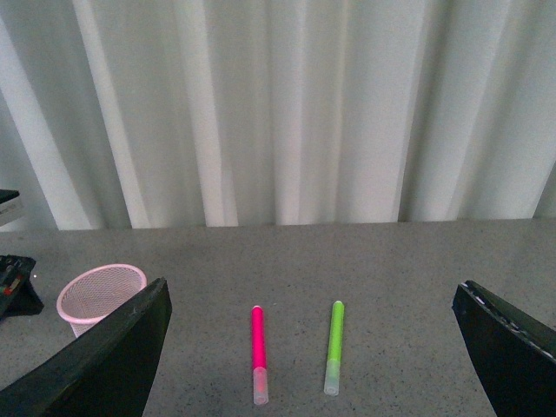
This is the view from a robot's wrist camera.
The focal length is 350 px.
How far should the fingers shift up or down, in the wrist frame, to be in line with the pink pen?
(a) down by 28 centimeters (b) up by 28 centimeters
a
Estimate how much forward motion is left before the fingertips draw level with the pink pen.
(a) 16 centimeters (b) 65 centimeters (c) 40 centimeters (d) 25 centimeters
d
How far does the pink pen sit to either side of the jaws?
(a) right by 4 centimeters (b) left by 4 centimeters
b
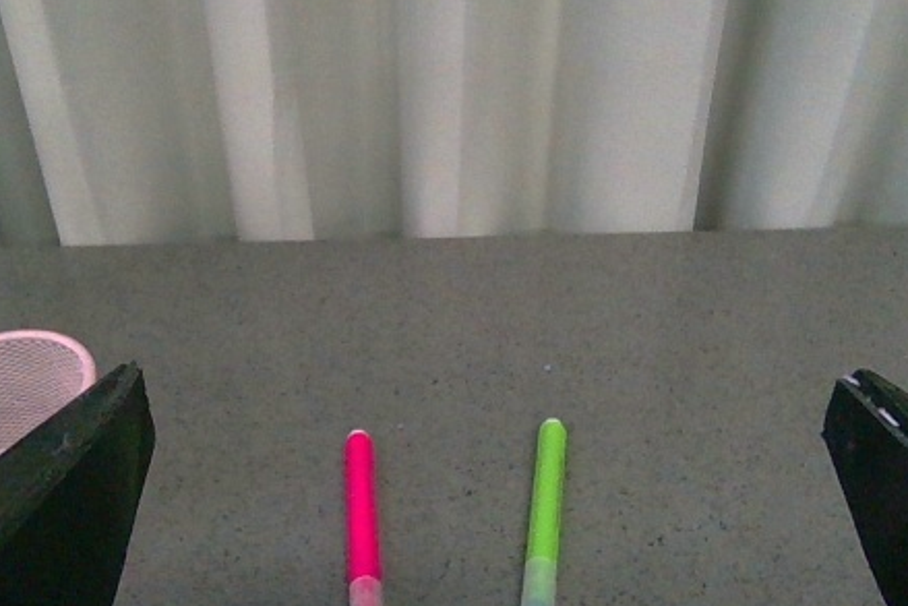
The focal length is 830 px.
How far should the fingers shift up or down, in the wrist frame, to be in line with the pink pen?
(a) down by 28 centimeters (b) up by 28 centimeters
a
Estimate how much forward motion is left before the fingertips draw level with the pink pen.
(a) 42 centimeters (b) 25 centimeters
b
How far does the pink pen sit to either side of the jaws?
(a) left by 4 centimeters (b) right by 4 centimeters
a
